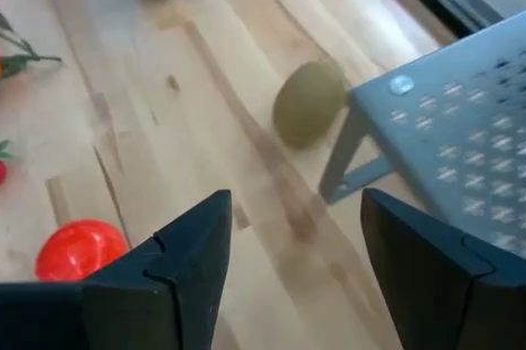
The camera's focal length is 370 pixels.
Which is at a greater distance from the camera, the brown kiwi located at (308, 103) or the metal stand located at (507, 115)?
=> the brown kiwi
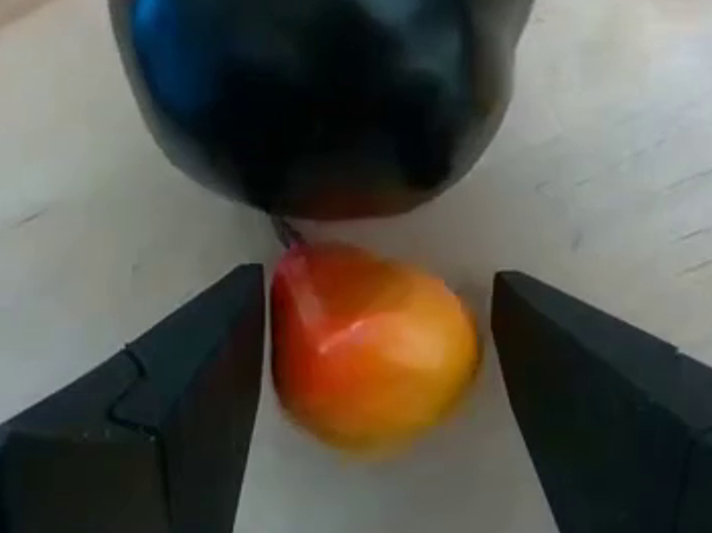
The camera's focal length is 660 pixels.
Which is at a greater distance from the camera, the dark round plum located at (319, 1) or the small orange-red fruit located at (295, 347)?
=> the small orange-red fruit
